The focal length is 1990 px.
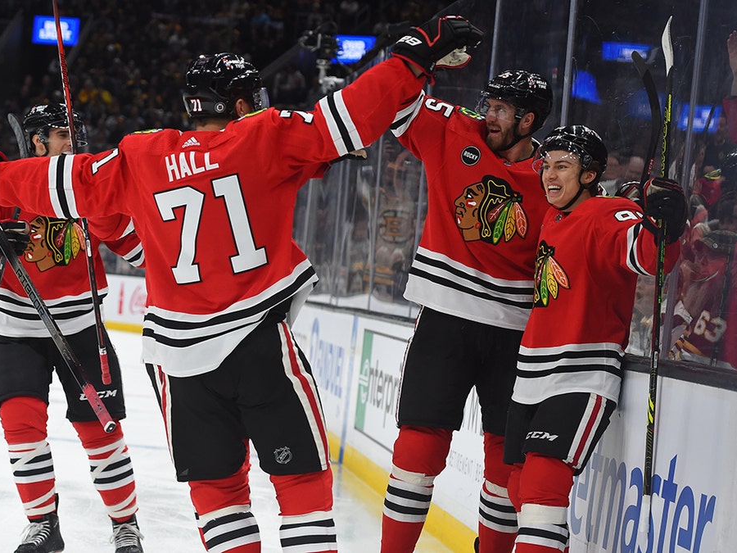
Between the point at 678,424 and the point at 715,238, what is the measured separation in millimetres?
554

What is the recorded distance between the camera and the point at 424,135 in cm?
560

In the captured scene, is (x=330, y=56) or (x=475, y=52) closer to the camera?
(x=475, y=52)

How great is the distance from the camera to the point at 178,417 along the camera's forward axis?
169 inches

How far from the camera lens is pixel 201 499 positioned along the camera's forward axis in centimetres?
431

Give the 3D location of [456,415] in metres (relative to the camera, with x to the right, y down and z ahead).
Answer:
(0.24, 0.38, 5.39)

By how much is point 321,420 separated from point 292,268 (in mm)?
339

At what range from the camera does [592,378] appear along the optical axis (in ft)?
15.7

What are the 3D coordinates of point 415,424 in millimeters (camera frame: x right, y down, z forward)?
(128, 402, 5398)

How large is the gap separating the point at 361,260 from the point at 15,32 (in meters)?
23.1

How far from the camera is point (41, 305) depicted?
5.89m

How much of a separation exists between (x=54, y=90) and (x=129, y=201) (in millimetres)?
27590

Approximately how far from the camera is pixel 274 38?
3171 cm

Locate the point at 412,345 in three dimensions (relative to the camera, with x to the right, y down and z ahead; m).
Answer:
(0.12, 0.19, 5.58)

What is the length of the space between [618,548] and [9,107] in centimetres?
2737

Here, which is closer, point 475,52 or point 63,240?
point 63,240

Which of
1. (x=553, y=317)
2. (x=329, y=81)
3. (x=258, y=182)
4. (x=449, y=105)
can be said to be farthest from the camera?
(x=329, y=81)

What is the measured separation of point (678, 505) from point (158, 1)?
3085cm

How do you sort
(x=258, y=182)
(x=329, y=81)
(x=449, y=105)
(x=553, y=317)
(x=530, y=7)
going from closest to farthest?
(x=258, y=182)
(x=553, y=317)
(x=449, y=105)
(x=530, y=7)
(x=329, y=81)

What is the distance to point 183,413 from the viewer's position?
14.0ft

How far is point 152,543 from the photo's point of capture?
7002 millimetres

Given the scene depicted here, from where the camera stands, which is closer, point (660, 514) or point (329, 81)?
point (660, 514)

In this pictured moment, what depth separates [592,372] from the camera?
15.7 feet
